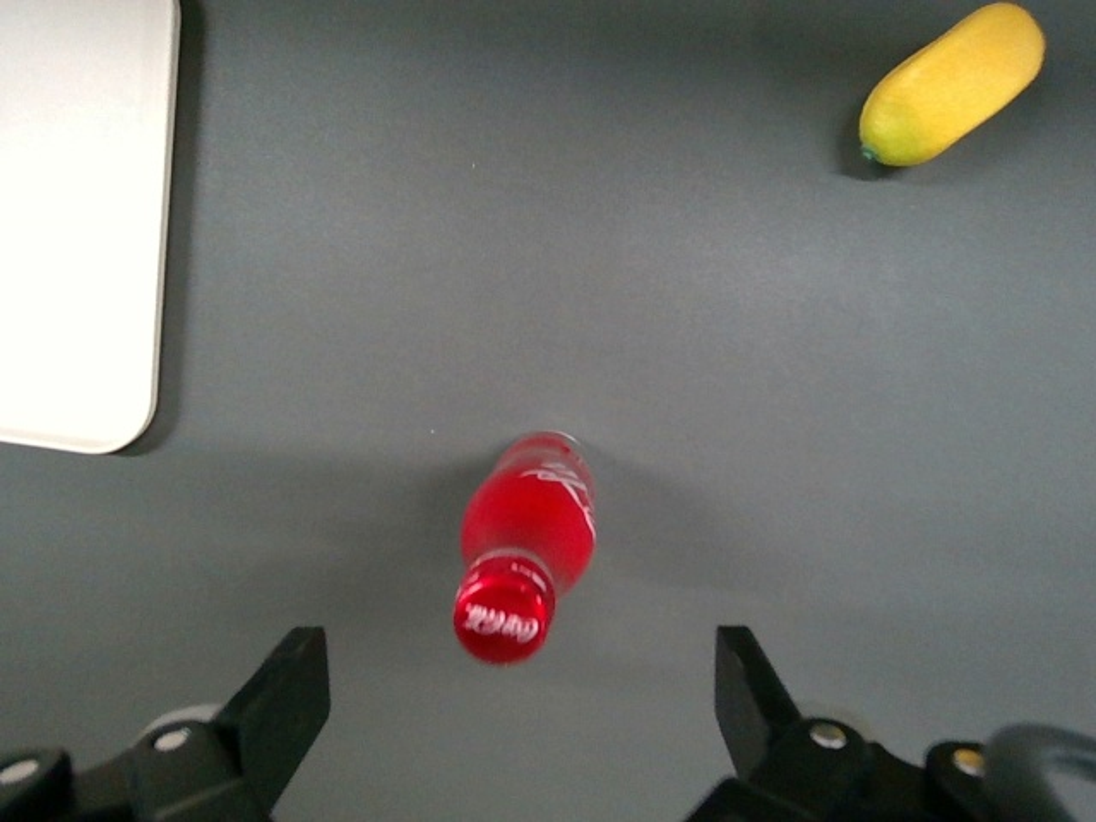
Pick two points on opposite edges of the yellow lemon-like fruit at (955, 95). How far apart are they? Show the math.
Real size ≈ 4.3 cm
Endpoints: (921, 48), (977, 126)
Size in pixels = √((977 - 921)² + (126 - 48)²) = 96 px
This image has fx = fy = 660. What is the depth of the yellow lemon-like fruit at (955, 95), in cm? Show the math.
Depth = focal length · real size / size in pixels = 660 · 4.3 / 96 = 29.6 cm
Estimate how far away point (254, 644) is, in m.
0.375
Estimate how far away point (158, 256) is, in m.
0.349
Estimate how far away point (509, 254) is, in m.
0.347
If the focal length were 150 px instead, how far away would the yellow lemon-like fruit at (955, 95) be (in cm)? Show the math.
Depth = focal length · real size / size in pixels = 150 · 4.3 / 96 = 6.7 cm
